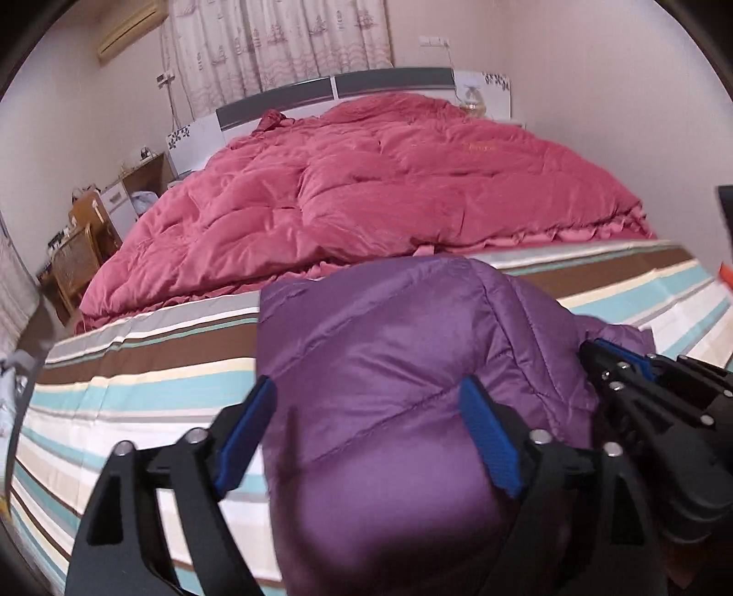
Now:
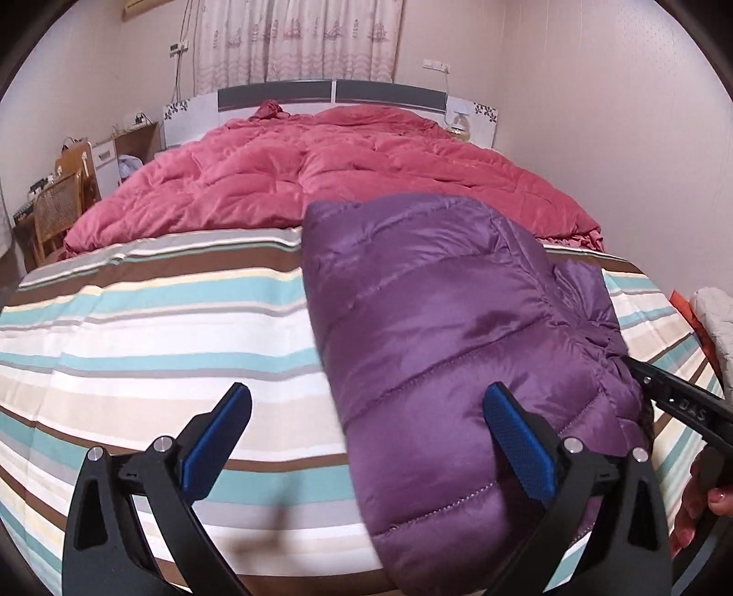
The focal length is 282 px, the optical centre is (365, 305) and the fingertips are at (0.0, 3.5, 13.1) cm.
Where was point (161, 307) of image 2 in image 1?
[154, 411]
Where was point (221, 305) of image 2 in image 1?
[205, 411]
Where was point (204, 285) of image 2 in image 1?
[190, 383]
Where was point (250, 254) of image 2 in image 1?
[231, 336]
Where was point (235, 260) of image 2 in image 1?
[216, 346]
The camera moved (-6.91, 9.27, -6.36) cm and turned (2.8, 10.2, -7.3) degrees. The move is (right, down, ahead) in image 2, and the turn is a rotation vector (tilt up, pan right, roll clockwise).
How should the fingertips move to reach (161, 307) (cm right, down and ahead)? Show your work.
In image 1: (154, 411)
Lens distortion: too large to triangulate
Estimated depth ~ 23.9 cm
Right of the camera ~ -21.6 cm
Down from the camera ~ 0.2 cm
From the fingertips = (right, down, depth) - fingertips = (-21.6, 0.2, 23.9) - (0.0, 3.5, 13.1) = (-21.6, -3.3, 10.8) cm
Would the fingertips close on that exact spot? no
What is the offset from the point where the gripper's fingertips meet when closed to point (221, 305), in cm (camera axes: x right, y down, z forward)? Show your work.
In image 1: (205, 411)
Lens distortion: too large to triangulate
Estimated depth ~ 25.2 cm
Right of the camera ~ -14.3 cm
Down from the camera ~ 0.0 cm
From the fingertips = (right, down, depth) - fingertips = (-14.3, 0.0, 25.2) - (0.0, 3.5, 13.1) = (-14.3, -3.5, 12.1) cm
Would the fingertips close on that exact spot? no
